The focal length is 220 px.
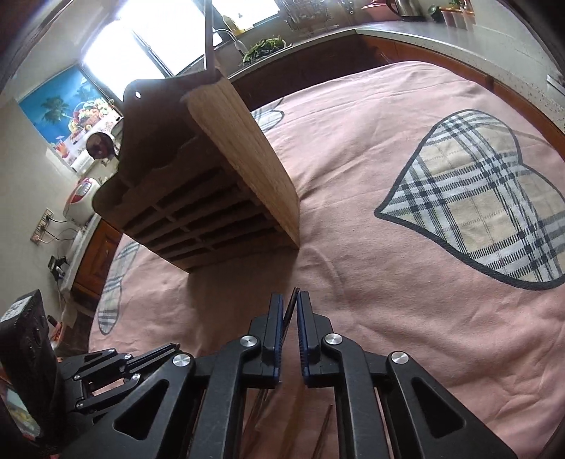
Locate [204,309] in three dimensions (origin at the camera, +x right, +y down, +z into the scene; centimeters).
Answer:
(-7.6, 6.3, 18.6)

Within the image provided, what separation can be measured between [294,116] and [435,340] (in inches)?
13.91

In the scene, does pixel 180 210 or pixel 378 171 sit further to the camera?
pixel 378 171

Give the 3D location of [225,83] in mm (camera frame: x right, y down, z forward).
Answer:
(-42, -108, 115)

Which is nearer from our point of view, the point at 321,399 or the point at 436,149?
the point at 321,399

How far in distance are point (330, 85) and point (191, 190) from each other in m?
0.379

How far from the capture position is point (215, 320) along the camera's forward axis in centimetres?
17.4

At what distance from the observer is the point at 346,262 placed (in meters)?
0.150

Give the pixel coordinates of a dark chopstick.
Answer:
[291,307]

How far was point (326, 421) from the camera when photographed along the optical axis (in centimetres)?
9.4

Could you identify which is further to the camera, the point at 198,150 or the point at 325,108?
the point at 325,108

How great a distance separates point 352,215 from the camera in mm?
169

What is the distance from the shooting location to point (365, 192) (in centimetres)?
17.5

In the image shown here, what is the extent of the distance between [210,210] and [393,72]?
16.19 inches

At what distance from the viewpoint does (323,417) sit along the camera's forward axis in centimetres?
9.6

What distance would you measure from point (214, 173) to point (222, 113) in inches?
1.46

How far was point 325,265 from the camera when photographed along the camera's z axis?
0.516ft

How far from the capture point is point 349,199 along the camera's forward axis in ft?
0.587
